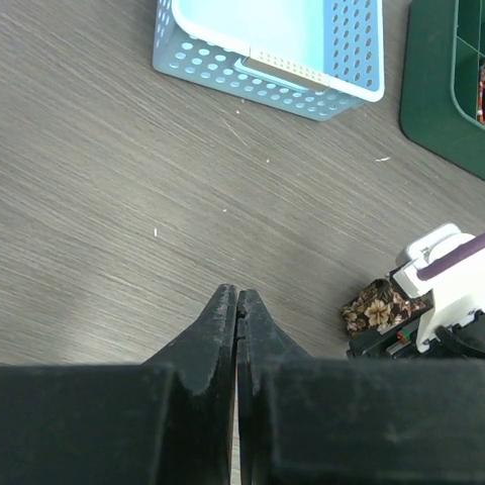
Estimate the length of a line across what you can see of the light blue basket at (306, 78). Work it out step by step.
True size ≈ 21.3 cm
Edge pixels: (154, 60), (382, 60)
Apparent size = 382 - 154 = 228 px
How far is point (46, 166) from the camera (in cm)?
33.7
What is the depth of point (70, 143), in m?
0.347
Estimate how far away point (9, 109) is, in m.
0.331
